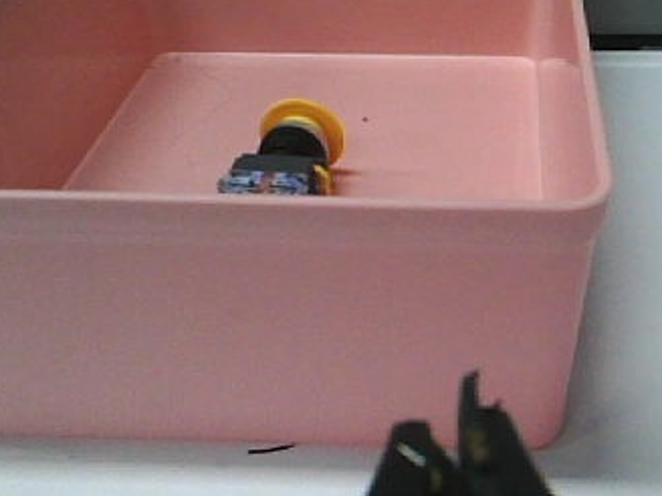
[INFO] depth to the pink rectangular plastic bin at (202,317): 29.4 cm
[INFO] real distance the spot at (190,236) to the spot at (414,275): 6.2 cm
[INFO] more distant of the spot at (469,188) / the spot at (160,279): the spot at (469,188)
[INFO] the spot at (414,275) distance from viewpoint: 27.2 cm
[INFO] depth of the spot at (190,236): 27.5 cm
